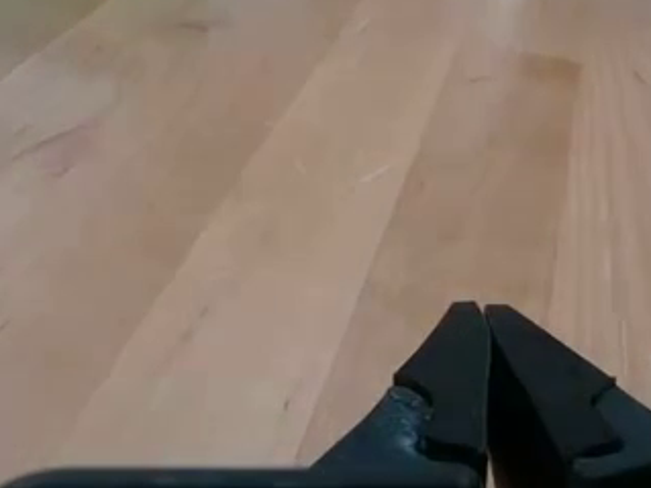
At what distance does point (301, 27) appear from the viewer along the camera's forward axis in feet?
0.85

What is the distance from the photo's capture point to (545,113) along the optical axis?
0.733ft

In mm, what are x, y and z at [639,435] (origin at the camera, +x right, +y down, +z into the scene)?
(30, 18, 59)

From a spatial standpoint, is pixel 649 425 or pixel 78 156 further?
pixel 78 156

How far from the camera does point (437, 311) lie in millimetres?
164

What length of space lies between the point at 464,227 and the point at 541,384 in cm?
11.5

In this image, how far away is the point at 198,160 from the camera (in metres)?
0.20

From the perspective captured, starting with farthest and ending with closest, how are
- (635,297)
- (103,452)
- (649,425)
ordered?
1. (635,297)
2. (103,452)
3. (649,425)

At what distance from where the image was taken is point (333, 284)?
0.556 feet

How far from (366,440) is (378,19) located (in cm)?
23.2

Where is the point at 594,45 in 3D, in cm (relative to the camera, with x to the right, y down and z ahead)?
(11.0, -8.1, 25.6)

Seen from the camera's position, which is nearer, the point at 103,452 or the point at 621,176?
the point at 103,452

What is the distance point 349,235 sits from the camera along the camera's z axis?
0.18 meters

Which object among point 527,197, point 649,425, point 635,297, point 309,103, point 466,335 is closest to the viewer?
point 649,425

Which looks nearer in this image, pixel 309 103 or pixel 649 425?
pixel 649 425

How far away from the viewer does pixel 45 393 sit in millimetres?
149

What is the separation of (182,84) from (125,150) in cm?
3.7

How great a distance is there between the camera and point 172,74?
9.22 inches

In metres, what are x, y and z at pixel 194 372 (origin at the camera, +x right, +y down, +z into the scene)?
(-0.028, 0.028, 0.152)

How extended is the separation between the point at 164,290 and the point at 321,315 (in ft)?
0.13

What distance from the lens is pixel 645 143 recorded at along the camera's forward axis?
212 mm

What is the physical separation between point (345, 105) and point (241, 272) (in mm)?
80

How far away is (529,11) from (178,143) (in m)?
0.16
